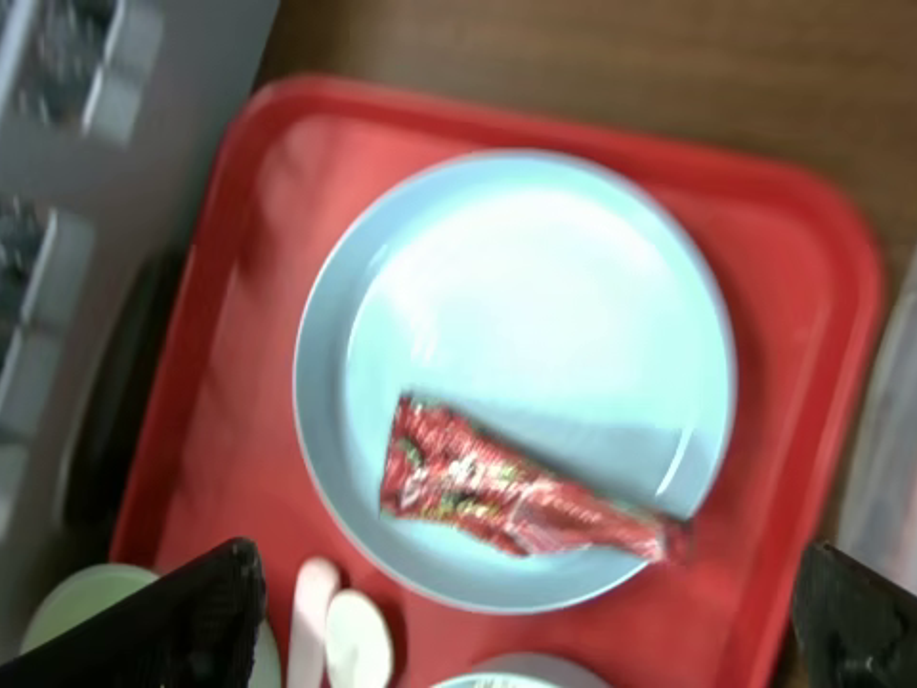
end effector tip to the plate seen at [514, 297] distance	17.8 cm
